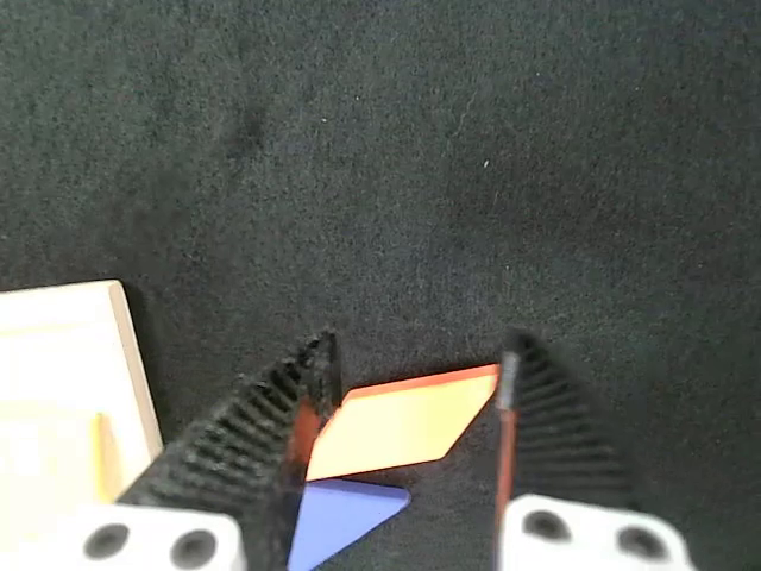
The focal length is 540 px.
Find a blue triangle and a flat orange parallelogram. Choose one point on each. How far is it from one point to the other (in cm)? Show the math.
Blue triangle: at (338, 518), depth: about 17.3 cm
Flat orange parallelogram: at (397, 425), depth: about 16.5 cm
Offset in the image plane: about 3.7 cm
Depth offset = 17.3 - 16.5 = 0.8 cm
Distance = sqrt(offset in the image plane^2 + depth offset^2) = sqrt(3.7^2 + 0.8^2) = 3.8 cm
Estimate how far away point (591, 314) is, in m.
0.161
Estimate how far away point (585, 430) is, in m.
0.097
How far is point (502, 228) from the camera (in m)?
0.157
